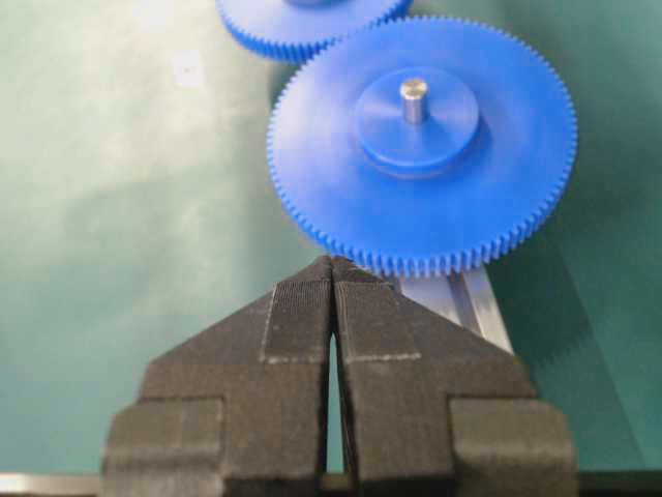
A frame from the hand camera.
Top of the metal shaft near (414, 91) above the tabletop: 0.084 meters.
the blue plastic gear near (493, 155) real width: 0.144 meters.
